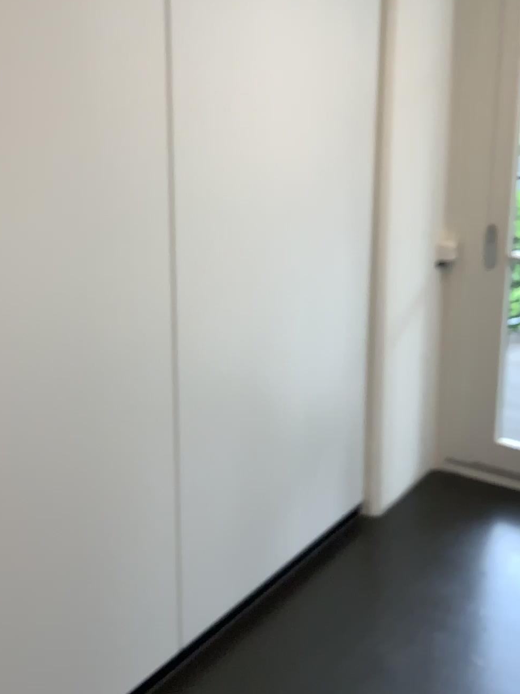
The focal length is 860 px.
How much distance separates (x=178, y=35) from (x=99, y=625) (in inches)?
58.1

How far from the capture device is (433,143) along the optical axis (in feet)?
11.1

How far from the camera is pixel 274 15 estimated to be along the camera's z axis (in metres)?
2.38

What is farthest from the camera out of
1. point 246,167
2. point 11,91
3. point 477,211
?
point 477,211

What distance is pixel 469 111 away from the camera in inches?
131

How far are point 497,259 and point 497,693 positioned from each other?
1.65 metres

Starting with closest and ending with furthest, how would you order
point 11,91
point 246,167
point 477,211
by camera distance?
point 11,91, point 246,167, point 477,211

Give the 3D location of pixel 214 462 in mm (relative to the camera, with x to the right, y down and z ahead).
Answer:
(-131, 331, 2512)

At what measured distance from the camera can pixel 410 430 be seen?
357 centimetres

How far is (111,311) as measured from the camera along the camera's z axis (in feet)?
6.63

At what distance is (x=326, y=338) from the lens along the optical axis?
295 cm

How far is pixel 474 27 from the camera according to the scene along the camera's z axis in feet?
10.6

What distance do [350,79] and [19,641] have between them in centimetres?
194

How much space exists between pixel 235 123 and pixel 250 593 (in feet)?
4.90

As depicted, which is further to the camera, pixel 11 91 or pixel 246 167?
pixel 246 167

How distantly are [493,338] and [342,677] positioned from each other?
1.59 m

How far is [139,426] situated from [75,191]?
65 centimetres

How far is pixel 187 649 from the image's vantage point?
2550 millimetres

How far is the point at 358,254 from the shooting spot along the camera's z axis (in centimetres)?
305

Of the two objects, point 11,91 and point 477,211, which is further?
point 477,211

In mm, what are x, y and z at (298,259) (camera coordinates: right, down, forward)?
(121, -277, 2708)

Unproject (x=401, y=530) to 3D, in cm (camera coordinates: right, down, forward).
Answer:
(53, 68, 332)
